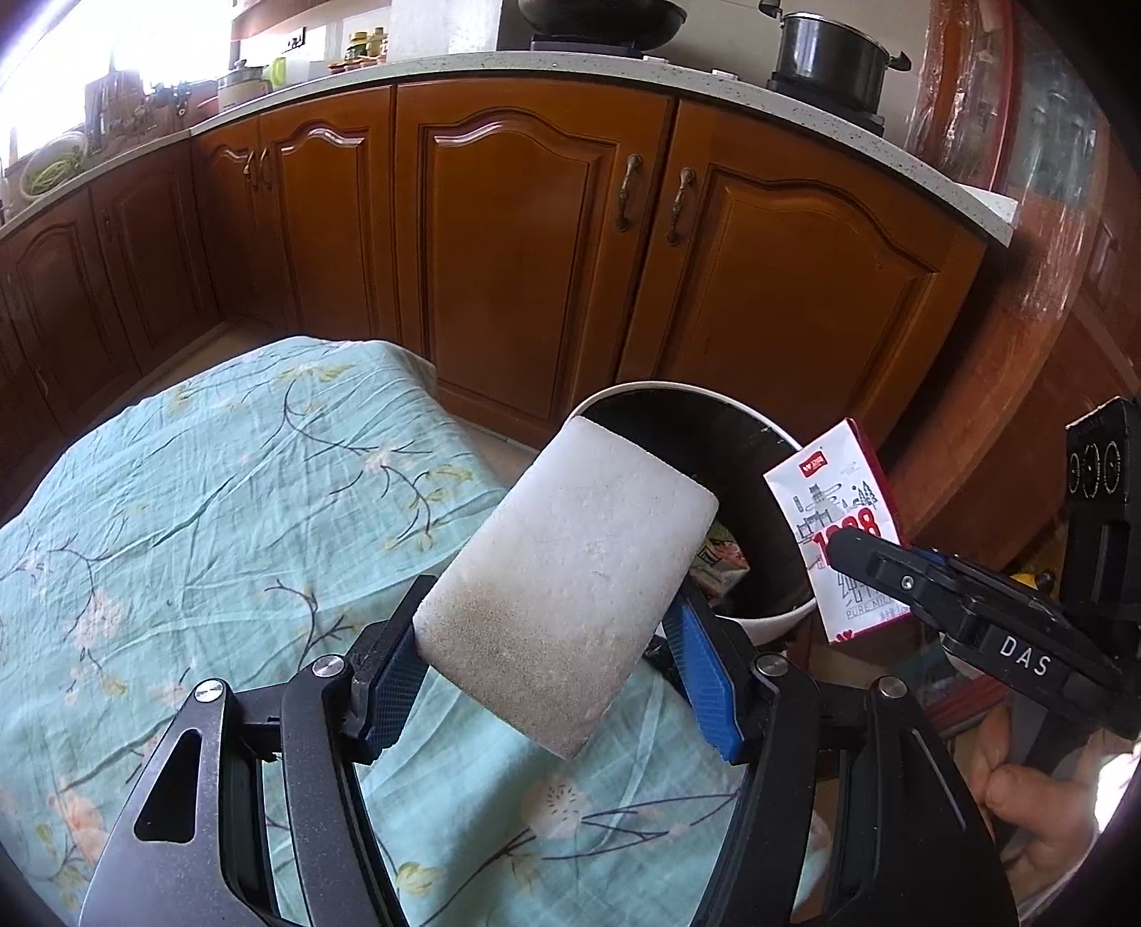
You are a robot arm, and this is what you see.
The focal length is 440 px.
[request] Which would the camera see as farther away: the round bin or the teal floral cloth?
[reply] The round bin.
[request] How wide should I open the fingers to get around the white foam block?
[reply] 4.7cm.
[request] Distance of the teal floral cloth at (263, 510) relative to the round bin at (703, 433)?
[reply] 32.9cm.
